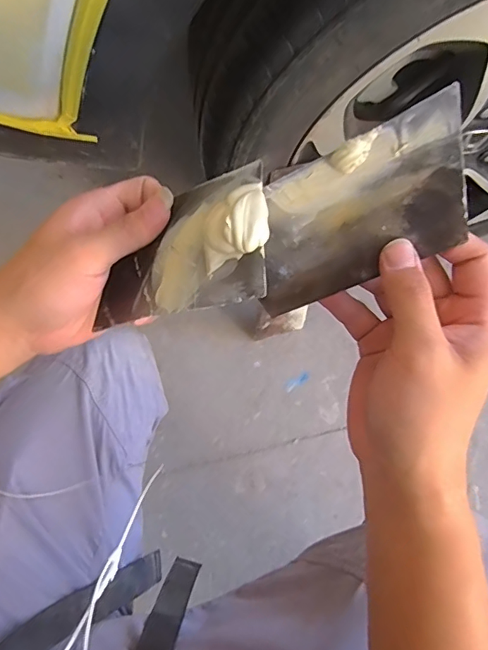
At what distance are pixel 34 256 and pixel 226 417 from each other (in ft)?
1.88

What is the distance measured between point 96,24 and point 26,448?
0.38 meters

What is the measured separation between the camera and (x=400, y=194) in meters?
0.24

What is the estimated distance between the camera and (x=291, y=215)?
0.861 ft

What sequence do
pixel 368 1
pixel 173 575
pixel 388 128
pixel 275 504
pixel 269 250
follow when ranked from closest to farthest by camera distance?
pixel 388 128 → pixel 269 250 → pixel 368 1 → pixel 173 575 → pixel 275 504

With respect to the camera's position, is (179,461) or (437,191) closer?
(437,191)

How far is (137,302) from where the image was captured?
290mm

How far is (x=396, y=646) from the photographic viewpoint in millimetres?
280

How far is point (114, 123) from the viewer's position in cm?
44.7

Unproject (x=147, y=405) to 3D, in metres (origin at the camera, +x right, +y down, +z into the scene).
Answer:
(-0.115, 0.095, 0.587)

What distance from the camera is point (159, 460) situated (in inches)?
31.46

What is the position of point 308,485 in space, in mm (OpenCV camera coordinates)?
(104, 259, 797)

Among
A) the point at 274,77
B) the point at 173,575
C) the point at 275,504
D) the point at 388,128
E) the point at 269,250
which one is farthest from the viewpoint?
the point at 275,504

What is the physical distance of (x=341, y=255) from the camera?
0.27m

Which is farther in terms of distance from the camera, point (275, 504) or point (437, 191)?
point (275, 504)

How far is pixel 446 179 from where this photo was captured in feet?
0.77

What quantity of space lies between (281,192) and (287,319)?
1.877 ft

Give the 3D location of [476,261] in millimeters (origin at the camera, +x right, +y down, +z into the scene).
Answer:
(120, -33, 256)

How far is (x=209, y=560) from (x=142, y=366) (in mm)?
354

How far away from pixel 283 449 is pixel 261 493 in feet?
0.26

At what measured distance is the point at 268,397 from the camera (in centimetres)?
82.4

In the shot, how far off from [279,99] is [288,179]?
23.5 cm

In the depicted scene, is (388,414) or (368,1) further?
(368,1)
